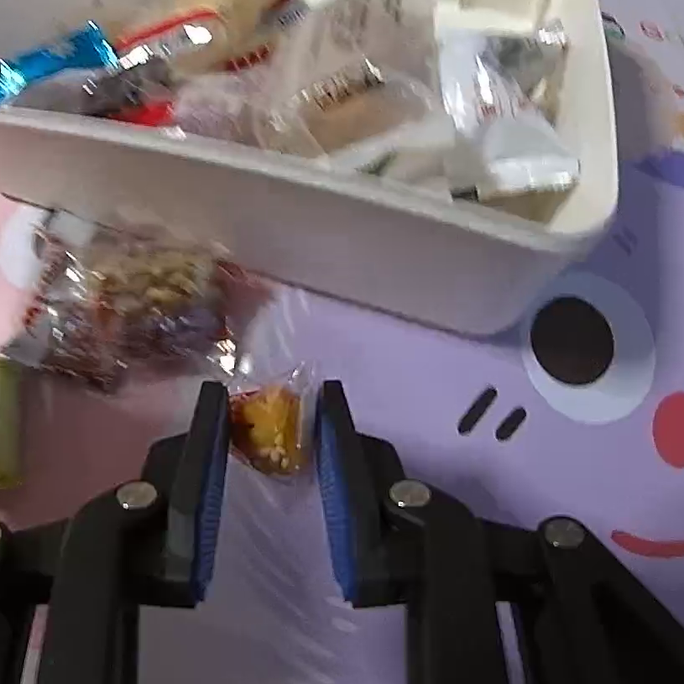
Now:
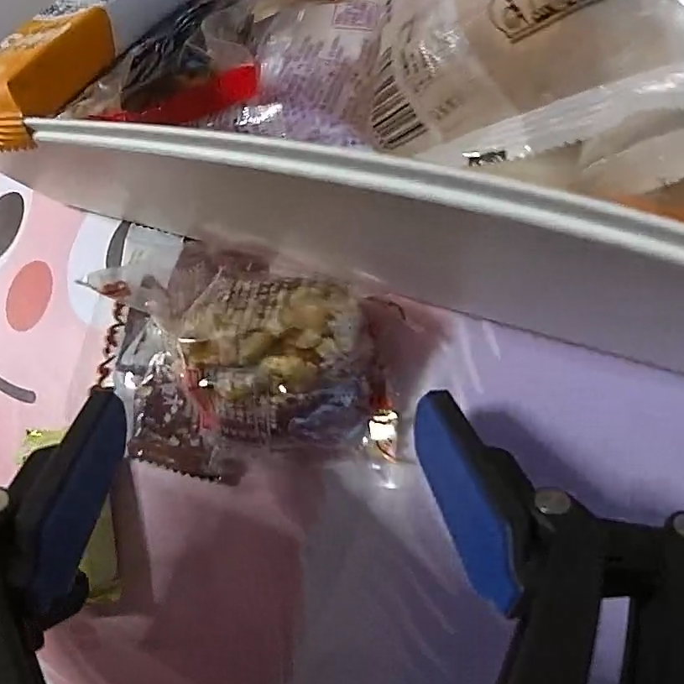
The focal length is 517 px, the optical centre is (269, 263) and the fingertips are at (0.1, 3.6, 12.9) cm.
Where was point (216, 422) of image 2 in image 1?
[111, 336]
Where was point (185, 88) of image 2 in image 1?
[122, 113]
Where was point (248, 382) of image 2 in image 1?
[137, 305]
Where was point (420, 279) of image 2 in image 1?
[253, 247]
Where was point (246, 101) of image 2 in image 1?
[159, 129]
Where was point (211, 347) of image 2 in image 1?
[115, 280]
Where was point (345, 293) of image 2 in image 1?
[205, 252]
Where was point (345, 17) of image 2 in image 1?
[232, 85]
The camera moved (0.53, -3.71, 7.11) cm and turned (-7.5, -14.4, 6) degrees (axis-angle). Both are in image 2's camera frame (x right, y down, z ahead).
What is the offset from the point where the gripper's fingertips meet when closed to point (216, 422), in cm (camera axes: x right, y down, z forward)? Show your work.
In image 1: (111, 336)
Lens distortion: small
With the camera's turn undone = (111, 336) rotated by (7.5, 14.4, -6) degrees = (251, 275)
Parallax in y = 275 - 422 = -147 px
Pixels from centre = 275 - 263 = 12 px
Depth = (focal length · move down - pixels from centre · move ahead) / parallax = (517 · (-3.71) - 12 · 7.11) / (-147) = (-1918.07 - 85.32) / (-147) = -2003.39 / (-147) = 13.6 cm
Right of the camera ≈ -1.5 cm
Down from the camera ≈ 4.4 cm
Offset = (right, down, depth) - fingertips = (-1.5, 4.4, 13.6) - (0.1, 3.6, 12.9) = (-1.6, 0.8, 0.7) cm
Would the fingertips close on that exact spot? maybe
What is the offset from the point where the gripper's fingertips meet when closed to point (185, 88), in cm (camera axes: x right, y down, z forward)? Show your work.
In image 1: (122, 113)
Lens distortion: too large to triangulate
Depth by eye ≈ 14.2 cm
Right of the camera ≈ -2.4 cm
Down from the camera ≈ -5.1 cm
Offset = (right, down, depth) - fingertips = (-2.4, -5.1, 14.2) - (0.1, 3.6, 12.9) = (-2.5, -8.7, 1.3) cm
Would the fingertips close on that exact spot? no
